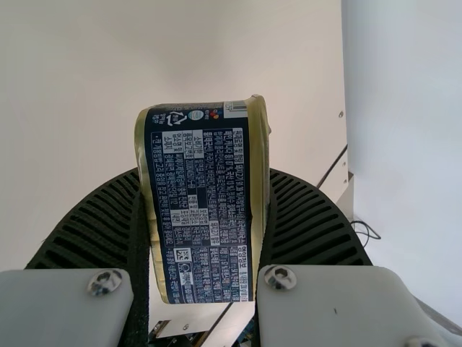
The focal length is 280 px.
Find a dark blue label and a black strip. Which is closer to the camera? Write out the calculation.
Dark blue label: at (196, 142), depth ≈ 10.4 cm
Black strip: at (336, 162), depth ≈ 77.6 cm
Depths: 10.4 < 77.6
Closer: dark blue label
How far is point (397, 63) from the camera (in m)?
0.503
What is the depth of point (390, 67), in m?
0.521
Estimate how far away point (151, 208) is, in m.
0.112
